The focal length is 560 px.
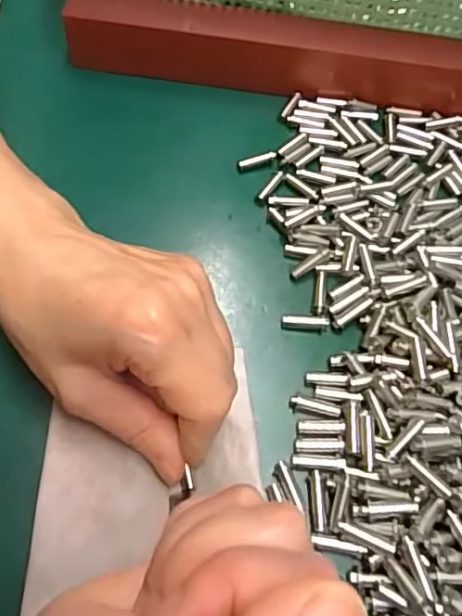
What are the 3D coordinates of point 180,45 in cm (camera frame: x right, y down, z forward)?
(-2.7, -14.2, 28.6)

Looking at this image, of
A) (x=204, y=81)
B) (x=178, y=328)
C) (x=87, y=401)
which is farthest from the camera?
(x=204, y=81)

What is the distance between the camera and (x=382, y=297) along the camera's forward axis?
0.859ft

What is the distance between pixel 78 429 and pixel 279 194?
14.6 centimetres

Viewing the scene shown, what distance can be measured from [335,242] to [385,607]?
0.15m

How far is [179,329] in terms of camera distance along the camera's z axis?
19.2 centimetres

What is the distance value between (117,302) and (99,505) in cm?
8.2

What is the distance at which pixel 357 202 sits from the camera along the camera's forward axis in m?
0.29

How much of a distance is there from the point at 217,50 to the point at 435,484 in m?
0.23

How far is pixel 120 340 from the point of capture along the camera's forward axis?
189mm

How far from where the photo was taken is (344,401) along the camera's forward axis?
0.25 metres

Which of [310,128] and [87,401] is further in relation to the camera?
[310,128]

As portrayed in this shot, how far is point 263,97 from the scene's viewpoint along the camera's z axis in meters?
0.32

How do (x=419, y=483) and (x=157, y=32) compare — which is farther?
(x=157, y=32)

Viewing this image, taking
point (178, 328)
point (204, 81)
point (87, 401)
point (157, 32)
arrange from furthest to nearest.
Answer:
point (204, 81) > point (157, 32) > point (87, 401) > point (178, 328)

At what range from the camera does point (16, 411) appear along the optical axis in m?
0.24

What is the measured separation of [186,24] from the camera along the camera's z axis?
28.3 centimetres

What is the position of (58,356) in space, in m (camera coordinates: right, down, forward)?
(-0.061, 0.016, 0.206)

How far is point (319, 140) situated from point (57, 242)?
0.16m

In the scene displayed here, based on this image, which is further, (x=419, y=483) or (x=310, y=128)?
(x=310, y=128)

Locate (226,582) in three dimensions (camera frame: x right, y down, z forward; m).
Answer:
(-0.001, 0.058, 0.134)

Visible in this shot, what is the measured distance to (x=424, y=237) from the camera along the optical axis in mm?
273

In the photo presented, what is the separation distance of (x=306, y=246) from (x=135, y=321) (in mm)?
114
